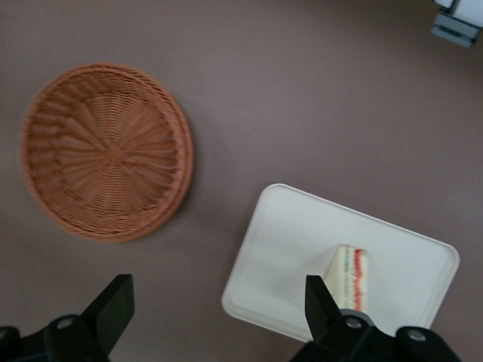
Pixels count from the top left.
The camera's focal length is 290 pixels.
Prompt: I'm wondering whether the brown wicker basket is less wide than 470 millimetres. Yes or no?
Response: Yes.

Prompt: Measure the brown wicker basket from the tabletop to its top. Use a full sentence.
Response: The brown wicker basket stands 56 millimetres high.

